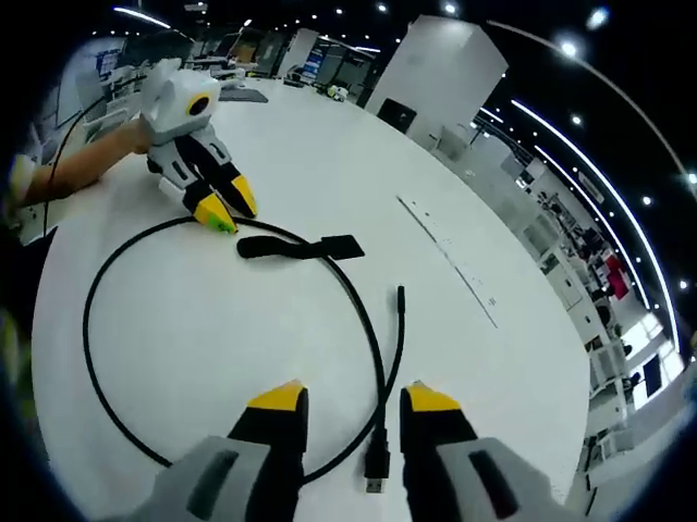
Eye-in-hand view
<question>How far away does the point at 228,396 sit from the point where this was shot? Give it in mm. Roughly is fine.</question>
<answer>125</answer>
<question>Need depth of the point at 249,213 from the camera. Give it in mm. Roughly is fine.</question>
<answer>230</answer>
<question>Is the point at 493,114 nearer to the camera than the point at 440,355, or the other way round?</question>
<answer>point at 440,355</answer>
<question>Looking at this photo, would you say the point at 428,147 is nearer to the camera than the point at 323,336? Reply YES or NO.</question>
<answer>NO</answer>
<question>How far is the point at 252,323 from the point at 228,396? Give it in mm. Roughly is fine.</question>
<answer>62</answer>
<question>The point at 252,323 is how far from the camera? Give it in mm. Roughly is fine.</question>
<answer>167</answer>
